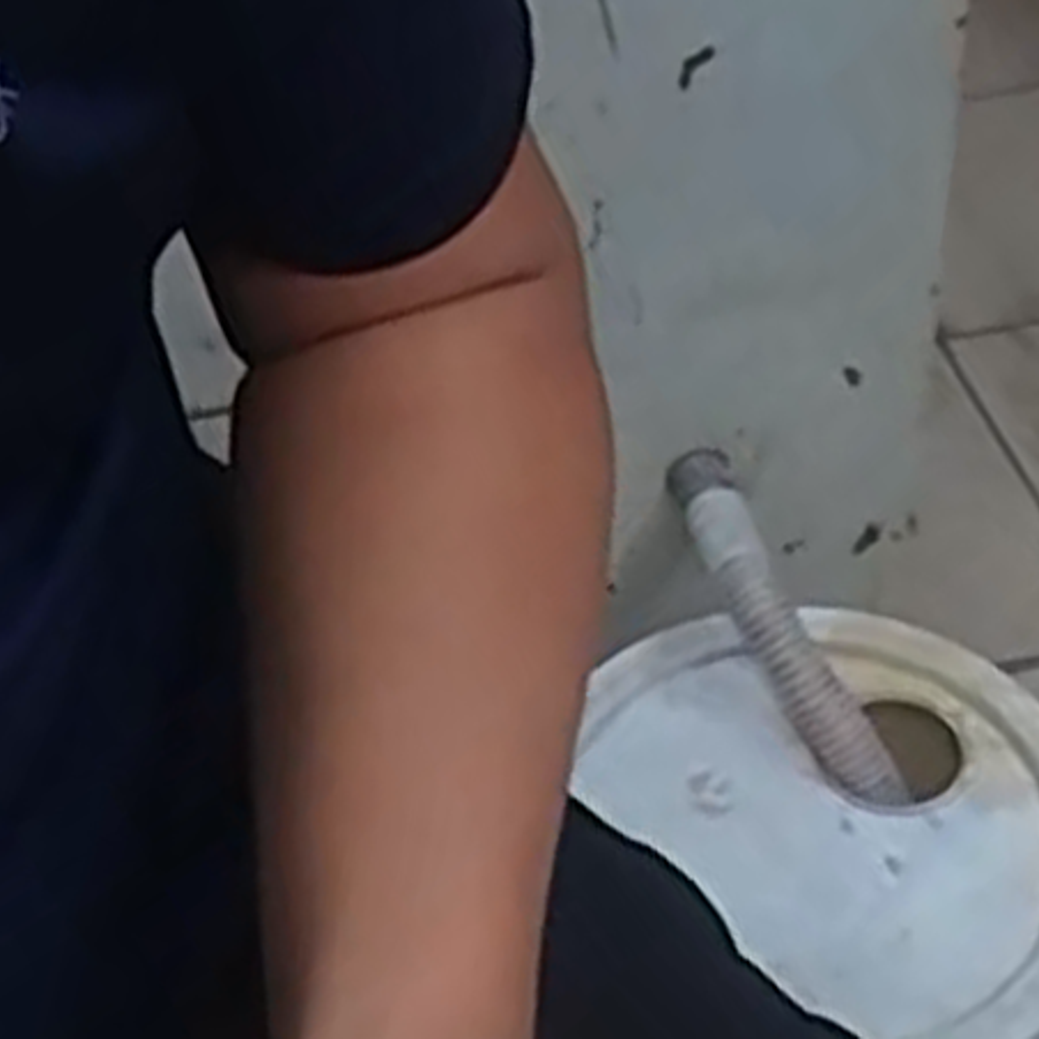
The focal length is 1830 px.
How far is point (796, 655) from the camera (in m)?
0.965
